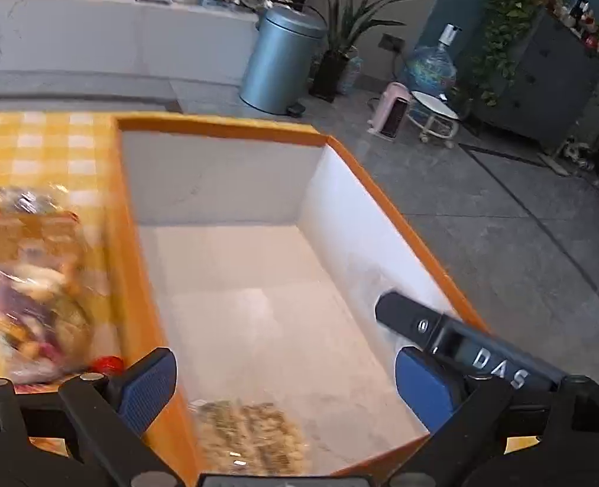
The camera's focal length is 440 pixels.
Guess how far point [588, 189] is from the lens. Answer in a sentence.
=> From the lens, point [588, 189] is about 292.5 cm away.
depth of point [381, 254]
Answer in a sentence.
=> The distance between the camera and point [381, 254] comes out to 36.3 cm.
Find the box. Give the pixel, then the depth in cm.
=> [223, 130], 35.8 cm
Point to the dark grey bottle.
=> I don't see any dark grey bottle in this image.
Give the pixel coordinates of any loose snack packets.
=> [34, 281]
